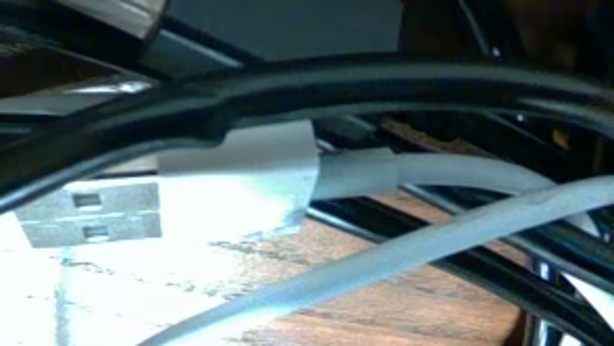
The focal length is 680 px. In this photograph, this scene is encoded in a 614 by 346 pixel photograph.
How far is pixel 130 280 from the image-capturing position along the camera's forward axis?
0.09 m

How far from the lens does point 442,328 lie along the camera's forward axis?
0.11 m

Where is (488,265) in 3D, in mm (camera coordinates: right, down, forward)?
(23, 12, 90)

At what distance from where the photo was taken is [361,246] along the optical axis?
95 millimetres

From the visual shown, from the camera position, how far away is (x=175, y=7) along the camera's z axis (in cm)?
6.7

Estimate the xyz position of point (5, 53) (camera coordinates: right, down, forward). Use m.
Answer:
(-0.034, -0.013, 0.073)

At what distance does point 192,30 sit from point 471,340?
0.245ft

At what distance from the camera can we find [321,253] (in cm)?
9.5

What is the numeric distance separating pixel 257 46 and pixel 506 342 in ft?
0.24

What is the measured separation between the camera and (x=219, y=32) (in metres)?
0.07

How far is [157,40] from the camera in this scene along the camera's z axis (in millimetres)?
69

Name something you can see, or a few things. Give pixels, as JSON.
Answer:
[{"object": "white cable", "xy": [417, 244]}, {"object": "white plug", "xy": [165, 190]}]

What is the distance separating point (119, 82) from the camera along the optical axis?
0.08 m
